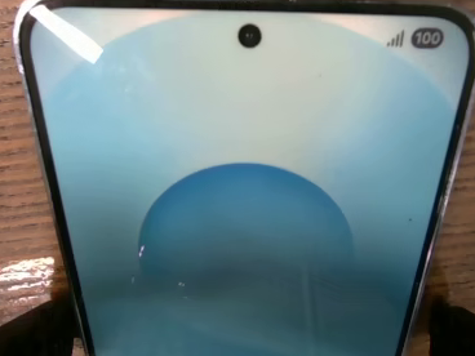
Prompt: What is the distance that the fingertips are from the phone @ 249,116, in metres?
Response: The phone @ 249,116 is 0.051 metres away.

